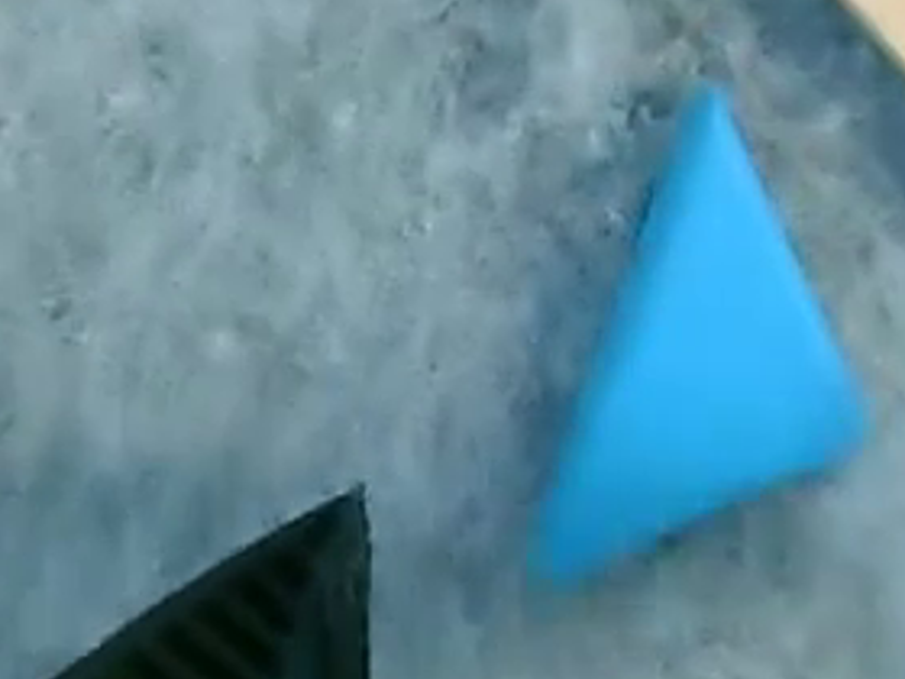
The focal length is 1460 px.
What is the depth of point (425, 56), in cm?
12.5
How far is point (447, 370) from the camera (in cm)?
13.7
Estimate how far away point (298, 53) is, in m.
0.125
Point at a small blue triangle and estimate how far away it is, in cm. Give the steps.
Location: (702, 360)
Endpoints: (608, 323), (860, 416)
Size in the image = √((860 − 608)² + (416 − 323)²) = 269 px
True size ≈ 2.4 cm
Distance from the camera = focal length × true size / size in the image = 1460 × 2.4 / 269 = 13.0 cm
